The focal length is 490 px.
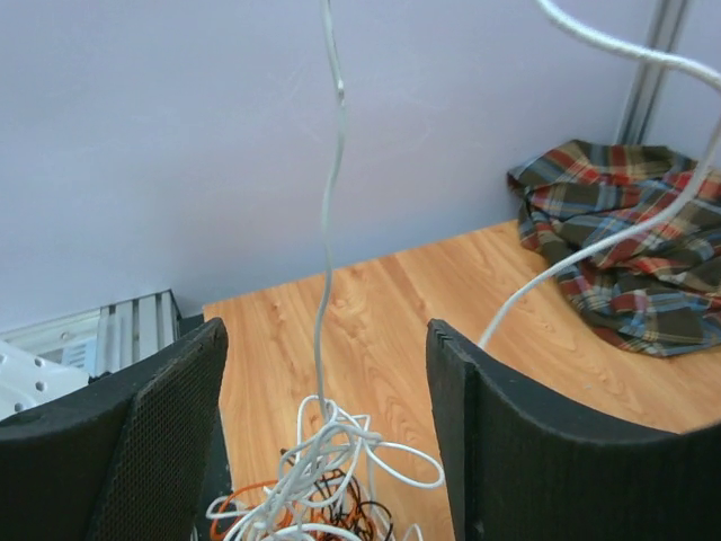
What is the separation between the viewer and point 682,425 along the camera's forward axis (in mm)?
454

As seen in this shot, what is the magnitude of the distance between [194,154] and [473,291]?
37.5 centimetres

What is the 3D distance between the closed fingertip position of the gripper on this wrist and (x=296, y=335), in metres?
0.433

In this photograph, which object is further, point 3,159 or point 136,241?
point 136,241

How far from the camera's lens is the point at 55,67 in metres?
0.456

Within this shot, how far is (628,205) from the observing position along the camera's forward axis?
63.3 centimetres

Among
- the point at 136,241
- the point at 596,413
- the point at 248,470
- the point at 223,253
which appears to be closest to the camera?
the point at 596,413

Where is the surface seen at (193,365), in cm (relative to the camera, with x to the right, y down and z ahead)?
(-4.0, 2.3, 11.4)

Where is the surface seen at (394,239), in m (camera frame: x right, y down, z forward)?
(0.051, -0.046, 0.728)

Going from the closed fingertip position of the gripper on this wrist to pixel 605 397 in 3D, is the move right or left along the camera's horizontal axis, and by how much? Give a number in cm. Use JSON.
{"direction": "right", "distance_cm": 25.1}

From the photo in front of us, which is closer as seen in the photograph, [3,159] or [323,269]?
[3,159]

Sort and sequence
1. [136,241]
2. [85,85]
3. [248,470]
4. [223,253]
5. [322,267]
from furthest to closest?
[322,267], [223,253], [136,241], [85,85], [248,470]

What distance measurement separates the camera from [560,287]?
0.607 metres

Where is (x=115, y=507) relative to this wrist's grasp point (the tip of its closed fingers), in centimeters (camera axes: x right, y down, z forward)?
(-2.9, 1.9, -7.3)

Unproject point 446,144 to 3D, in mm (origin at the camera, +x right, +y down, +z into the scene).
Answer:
(118, -172, 667)

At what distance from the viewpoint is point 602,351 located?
20.73 inches

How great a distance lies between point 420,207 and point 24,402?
1.794ft

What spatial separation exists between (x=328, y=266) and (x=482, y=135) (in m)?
0.282

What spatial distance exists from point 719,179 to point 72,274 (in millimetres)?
840

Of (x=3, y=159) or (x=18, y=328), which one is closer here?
(x=3, y=159)

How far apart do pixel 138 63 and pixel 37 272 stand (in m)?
0.282

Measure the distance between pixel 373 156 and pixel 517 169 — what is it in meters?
0.238

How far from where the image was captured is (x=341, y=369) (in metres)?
0.528

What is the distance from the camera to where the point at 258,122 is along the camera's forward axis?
55.7 centimetres

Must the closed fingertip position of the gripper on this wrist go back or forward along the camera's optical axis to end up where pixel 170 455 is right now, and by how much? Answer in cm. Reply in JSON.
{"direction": "back", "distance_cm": 5.0}

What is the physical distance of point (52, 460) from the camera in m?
0.059

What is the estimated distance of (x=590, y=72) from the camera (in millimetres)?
680
